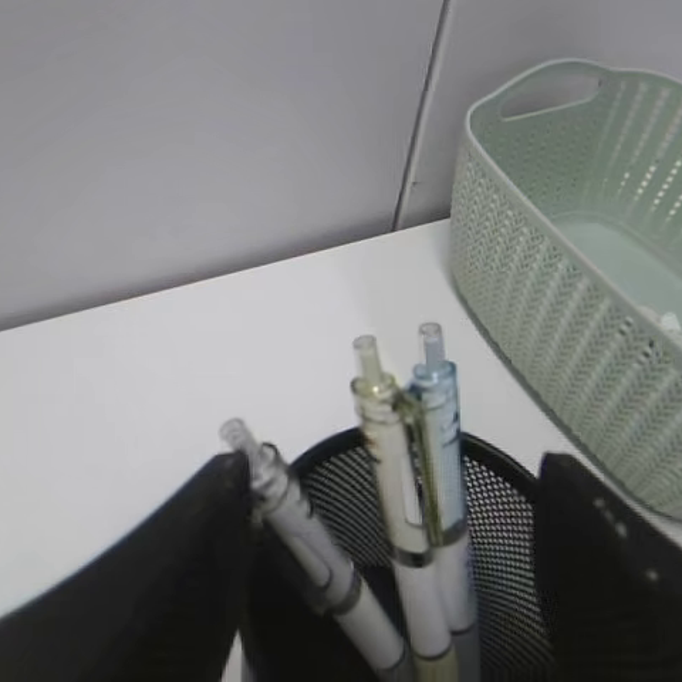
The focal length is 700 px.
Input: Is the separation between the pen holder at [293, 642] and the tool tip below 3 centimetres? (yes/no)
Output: no
